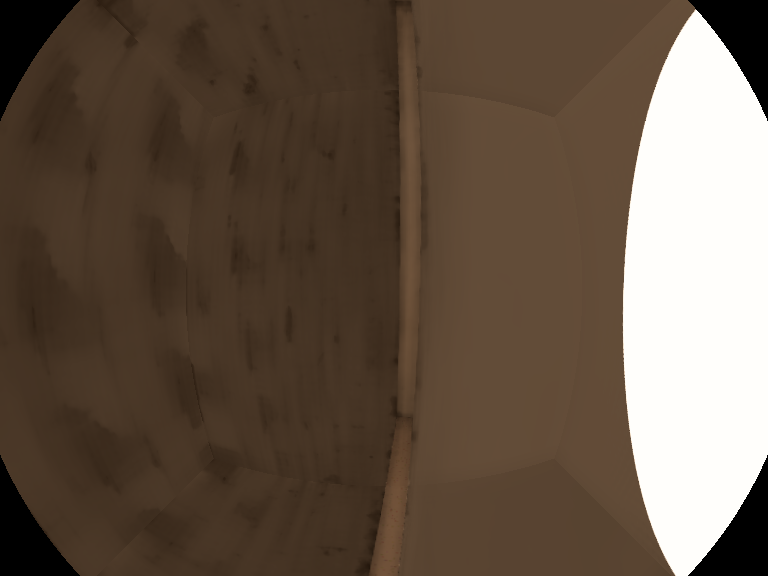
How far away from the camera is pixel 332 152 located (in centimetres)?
22.8

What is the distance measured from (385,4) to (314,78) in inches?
35.49

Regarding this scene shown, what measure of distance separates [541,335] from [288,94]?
7.58 inches

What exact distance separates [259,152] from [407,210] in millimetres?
1104

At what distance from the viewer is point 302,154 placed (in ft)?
0.544

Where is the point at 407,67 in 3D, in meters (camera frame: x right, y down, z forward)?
(0.127, -1.191, 0.993)

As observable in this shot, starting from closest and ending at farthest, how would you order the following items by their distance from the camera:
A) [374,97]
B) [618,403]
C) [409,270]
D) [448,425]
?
[618,403], [448,425], [374,97], [409,270]

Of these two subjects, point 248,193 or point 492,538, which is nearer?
point 492,538

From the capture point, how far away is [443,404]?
104mm

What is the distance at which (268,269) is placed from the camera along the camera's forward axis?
13.7cm

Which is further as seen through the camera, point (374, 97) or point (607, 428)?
point (374, 97)

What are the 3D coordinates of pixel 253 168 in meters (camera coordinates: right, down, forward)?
(-0.070, -0.064, 0.112)

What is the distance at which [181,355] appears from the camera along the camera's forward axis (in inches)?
2.84

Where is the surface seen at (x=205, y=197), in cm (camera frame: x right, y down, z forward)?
(-7.4, -3.8, 8.2)

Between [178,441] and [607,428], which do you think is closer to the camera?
[607,428]

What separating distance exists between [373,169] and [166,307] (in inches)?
18.01

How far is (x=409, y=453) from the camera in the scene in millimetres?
1099

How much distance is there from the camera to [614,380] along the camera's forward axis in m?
0.012

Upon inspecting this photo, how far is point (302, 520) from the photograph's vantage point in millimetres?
148

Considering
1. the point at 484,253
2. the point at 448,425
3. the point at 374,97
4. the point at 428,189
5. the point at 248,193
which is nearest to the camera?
the point at 484,253

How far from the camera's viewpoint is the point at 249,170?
0.357 ft

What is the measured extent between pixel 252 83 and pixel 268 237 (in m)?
0.092

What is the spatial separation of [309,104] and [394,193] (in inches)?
29.42
